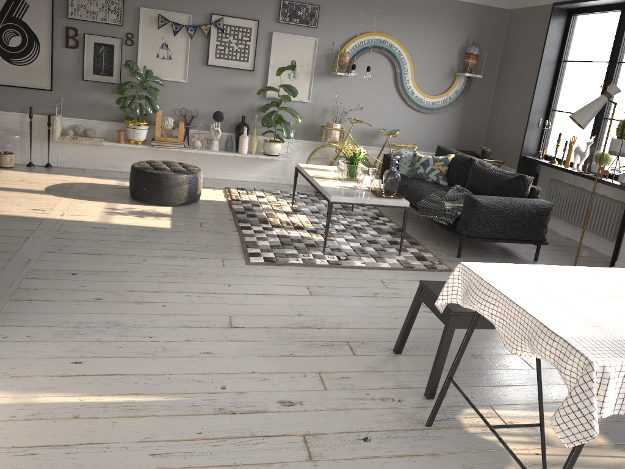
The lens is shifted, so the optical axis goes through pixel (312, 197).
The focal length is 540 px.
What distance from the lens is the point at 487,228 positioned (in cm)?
487

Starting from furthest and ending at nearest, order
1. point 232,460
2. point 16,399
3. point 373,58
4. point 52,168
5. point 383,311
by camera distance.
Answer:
point 373,58 > point 52,168 > point 383,311 > point 16,399 > point 232,460

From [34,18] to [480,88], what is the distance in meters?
5.64

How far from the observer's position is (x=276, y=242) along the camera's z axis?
15.3ft

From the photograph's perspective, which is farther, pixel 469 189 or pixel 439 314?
pixel 469 189

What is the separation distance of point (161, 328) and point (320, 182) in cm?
234

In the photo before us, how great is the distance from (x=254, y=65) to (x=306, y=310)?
13.2ft

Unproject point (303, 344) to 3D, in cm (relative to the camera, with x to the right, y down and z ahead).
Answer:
(-5, 83, 305)

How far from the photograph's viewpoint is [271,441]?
2.23 m

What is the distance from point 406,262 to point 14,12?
5.03m

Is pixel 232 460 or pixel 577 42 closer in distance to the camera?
pixel 232 460

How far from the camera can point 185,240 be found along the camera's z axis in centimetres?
449

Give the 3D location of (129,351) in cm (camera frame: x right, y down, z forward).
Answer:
(-93, 78, 275)

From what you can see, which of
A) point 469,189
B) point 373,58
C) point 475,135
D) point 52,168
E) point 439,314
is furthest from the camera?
point 475,135

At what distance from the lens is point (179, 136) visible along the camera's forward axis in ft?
21.2

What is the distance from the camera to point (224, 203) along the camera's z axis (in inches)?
228

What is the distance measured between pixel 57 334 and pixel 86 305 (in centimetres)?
37

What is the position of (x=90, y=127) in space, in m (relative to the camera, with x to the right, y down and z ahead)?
(-2.66, -0.83, 6.46)

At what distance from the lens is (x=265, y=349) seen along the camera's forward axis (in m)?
2.95

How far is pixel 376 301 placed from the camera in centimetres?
377

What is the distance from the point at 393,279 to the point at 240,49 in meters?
3.74

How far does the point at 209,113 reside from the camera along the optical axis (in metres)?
6.73

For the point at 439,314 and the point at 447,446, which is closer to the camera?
the point at 447,446
